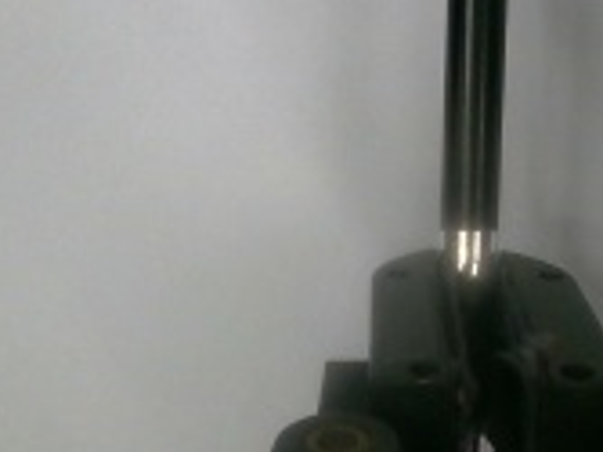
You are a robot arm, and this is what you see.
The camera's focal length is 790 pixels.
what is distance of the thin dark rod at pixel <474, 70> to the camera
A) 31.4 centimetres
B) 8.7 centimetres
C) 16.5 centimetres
B
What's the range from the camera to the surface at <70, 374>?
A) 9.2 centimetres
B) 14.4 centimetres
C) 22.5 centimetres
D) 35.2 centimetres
B
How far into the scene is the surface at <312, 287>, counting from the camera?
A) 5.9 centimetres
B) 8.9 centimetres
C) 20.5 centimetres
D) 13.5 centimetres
D
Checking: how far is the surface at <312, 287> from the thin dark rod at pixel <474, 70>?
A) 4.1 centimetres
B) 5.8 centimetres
B
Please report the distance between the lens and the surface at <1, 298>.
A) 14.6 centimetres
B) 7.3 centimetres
A
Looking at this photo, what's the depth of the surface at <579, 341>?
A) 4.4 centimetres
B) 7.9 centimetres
B
